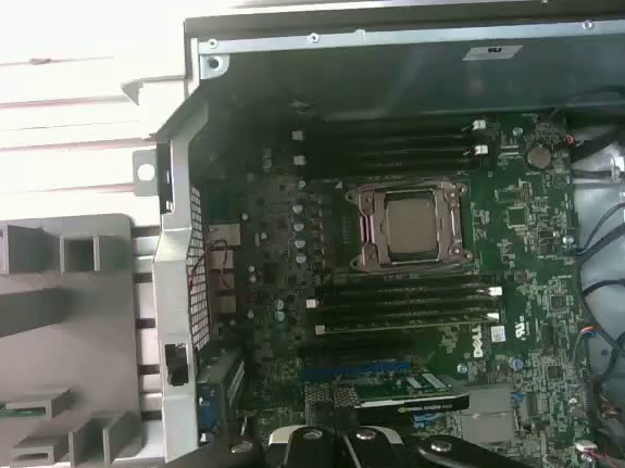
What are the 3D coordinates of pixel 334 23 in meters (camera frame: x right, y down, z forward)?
(0.011, -0.105, 0.215)

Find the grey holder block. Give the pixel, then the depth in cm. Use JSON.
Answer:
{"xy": [57, 345], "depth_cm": 35.6}

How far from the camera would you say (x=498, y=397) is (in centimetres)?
34.9

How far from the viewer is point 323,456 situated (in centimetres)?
10.2

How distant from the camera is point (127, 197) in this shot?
14.64 inches

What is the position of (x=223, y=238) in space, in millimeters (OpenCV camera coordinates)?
(-68, 3, 326)

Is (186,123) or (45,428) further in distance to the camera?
(45,428)

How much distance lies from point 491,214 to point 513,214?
0.062 feet

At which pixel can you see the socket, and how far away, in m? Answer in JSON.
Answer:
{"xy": [413, 228], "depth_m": 0.356}

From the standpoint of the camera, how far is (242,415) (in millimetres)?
338

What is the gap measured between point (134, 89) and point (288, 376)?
9.60 inches

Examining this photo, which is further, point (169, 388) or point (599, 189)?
point (599, 189)

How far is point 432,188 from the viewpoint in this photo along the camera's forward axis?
36.0 cm

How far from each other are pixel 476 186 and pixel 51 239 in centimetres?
36.5

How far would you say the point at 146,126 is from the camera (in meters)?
0.211

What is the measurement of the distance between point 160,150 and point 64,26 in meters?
0.253

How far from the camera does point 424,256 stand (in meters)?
0.357

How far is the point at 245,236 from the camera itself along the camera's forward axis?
354 mm

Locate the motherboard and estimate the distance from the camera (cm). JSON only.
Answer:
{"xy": [523, 257], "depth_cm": 36.5}
